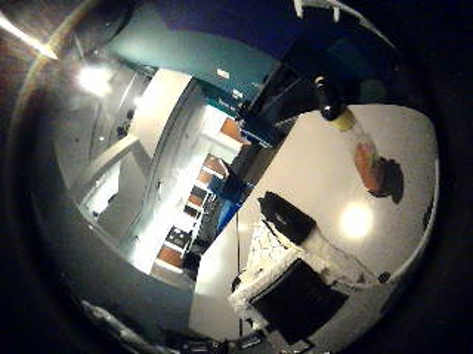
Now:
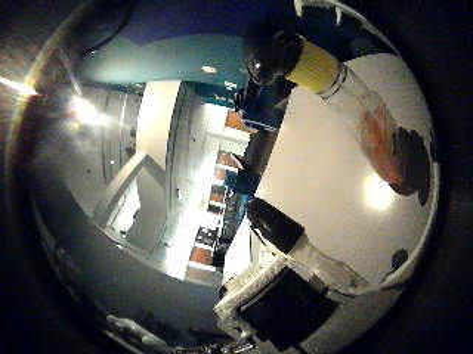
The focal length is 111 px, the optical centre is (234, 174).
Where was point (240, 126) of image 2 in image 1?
[234, 135]
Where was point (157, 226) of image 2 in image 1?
[131, 216]
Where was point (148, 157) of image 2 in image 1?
[138, 142]
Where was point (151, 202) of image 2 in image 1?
[130, 190]
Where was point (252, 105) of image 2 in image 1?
[251, 118]
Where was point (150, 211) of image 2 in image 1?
[127, 199]
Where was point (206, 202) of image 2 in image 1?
[183, 203]
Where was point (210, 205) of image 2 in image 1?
[187, 207]
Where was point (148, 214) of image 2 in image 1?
[125, 201]
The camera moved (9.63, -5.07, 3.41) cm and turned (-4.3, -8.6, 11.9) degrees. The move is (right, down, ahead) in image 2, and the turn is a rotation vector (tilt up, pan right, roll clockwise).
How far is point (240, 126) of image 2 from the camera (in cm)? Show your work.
In image 1: (234, 135)
Lens distortion: small
With the camera's turn undone = (234, 135) rotated by (4.3, 8.6, -11.9) degrees = (242, 124)
Disparity in x = 242 - 240 = 2 px, too small to triangulate
Depth by eye ~ 551.2 cm
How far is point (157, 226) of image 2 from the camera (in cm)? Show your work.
In image 1: (131, 216)
Lens distortion: too large to triangulate
Depth by eye ~ 363.6 cm
